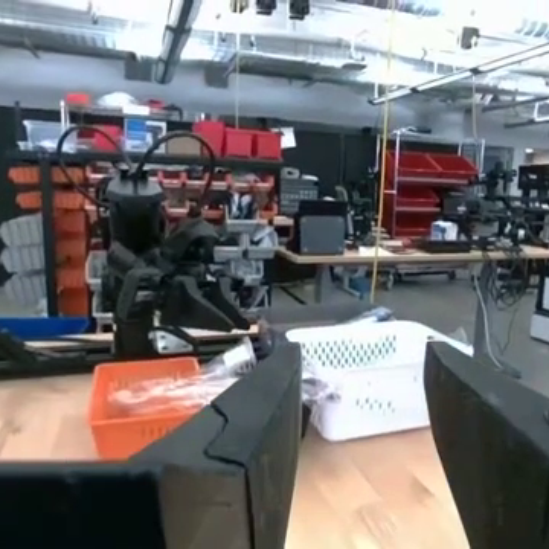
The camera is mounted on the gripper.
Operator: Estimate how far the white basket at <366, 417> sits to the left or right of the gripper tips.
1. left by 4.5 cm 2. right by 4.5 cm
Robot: 2.
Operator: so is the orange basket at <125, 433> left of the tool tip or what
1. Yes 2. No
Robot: 1.
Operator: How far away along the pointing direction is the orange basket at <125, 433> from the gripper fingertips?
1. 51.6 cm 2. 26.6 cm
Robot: 2.
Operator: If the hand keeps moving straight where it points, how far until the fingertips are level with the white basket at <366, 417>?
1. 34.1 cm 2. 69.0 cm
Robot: 1.
